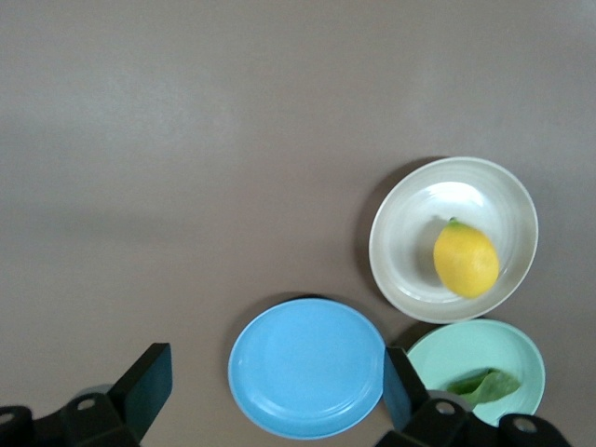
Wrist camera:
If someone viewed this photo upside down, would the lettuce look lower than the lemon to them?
no
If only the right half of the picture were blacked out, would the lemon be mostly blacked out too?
yes
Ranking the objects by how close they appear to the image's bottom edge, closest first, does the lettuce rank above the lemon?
yes
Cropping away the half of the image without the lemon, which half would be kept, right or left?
right
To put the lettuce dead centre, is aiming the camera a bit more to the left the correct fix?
no
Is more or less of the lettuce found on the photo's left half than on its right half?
less
